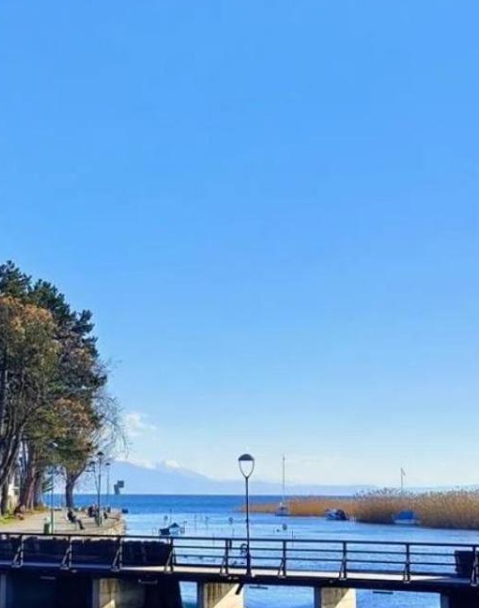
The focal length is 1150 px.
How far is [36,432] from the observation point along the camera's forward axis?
60447 mm

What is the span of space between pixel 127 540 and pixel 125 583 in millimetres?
1251

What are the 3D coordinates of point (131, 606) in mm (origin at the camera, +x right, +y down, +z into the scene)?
(-3300, 9025, 35384)

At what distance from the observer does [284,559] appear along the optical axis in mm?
31573

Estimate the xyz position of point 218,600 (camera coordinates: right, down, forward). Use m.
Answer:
(-0.63, 8.18, 32.94)

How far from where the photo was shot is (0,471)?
5890 cm

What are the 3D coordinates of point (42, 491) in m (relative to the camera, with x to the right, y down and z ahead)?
(-13.51, 12.77, 79.47)

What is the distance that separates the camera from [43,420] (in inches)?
2363

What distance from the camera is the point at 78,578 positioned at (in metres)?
34.5

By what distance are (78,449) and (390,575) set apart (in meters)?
37.4

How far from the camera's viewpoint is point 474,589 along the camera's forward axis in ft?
95.0

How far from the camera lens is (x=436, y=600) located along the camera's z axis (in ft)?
149

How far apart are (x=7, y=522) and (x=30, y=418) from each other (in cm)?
574

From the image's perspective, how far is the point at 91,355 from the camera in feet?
230

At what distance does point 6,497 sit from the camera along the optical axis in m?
68.3
